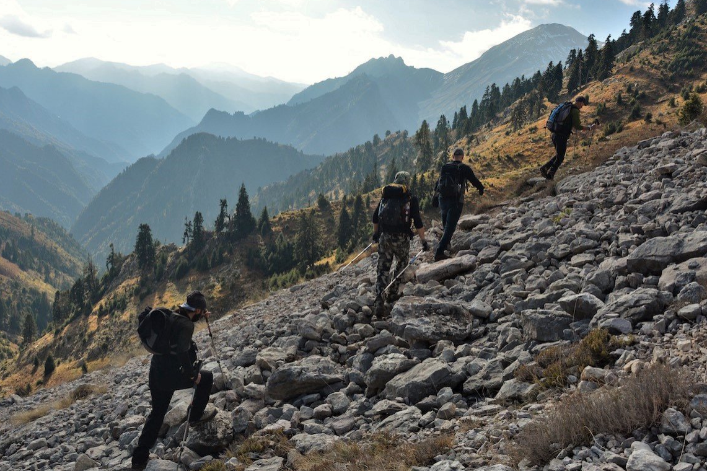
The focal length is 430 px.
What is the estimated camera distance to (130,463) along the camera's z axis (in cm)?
805

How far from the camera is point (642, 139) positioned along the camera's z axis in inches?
788

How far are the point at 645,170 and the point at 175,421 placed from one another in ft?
45.6

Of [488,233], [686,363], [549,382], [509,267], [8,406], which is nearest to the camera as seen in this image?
[686,363]

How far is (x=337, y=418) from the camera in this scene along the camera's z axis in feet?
23.3

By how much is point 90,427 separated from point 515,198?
16.4 meters

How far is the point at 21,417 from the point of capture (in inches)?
606

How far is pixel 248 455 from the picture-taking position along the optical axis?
6752 millimetres

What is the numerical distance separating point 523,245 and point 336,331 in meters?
5.13

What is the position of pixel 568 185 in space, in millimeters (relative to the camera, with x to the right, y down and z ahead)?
(7363, -1692, 14912)

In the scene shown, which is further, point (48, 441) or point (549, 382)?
point (48, 441)

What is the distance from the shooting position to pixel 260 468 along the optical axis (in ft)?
20.1

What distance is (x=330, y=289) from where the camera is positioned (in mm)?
16368

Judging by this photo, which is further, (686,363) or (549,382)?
(549,382)

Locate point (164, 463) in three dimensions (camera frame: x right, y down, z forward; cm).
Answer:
(-324, 391, 728)

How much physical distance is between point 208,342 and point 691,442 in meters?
17.2

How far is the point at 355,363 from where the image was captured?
8472mm

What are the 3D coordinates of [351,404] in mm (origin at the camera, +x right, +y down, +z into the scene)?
(-31, 2908, 7356)

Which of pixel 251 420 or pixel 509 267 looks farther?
pixel 509 267

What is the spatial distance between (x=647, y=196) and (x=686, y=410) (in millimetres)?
8137

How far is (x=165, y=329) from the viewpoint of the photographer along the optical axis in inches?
294

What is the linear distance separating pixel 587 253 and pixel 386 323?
4.44 metres

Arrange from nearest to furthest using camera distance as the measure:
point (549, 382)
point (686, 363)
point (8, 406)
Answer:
point (686, 363) → point (549, 382) → point (8, 406)
